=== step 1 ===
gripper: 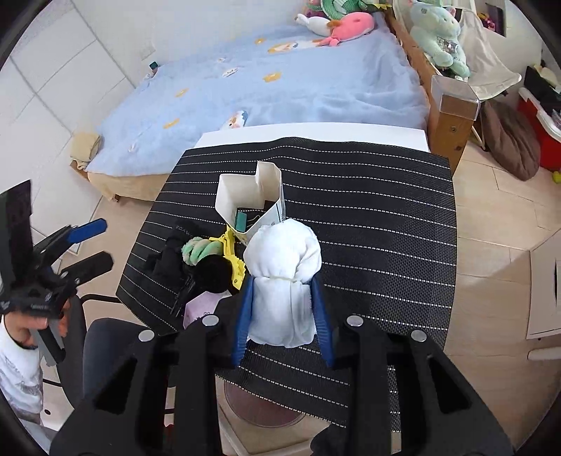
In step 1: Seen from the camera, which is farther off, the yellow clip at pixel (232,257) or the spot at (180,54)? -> It would be the spot at (180,54).
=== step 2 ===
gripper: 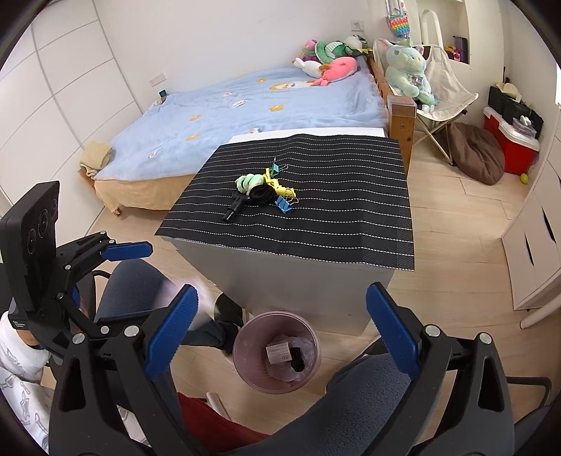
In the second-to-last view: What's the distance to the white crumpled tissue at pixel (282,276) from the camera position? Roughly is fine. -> Its depth is about 12cm.
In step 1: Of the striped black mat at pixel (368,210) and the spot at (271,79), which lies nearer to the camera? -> Should be the striped black mat at pixel (368,210).
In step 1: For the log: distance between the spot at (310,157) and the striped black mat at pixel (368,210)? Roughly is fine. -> It's about 10cm.
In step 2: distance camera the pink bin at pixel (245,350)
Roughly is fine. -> About 50cm from the camera.
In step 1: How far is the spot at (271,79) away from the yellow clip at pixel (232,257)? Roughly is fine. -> 63cm or so.
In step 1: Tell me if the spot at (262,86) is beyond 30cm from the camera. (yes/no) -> yes
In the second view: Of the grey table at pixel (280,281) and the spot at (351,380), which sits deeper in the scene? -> Looks like the grey table at pixel (280,281).
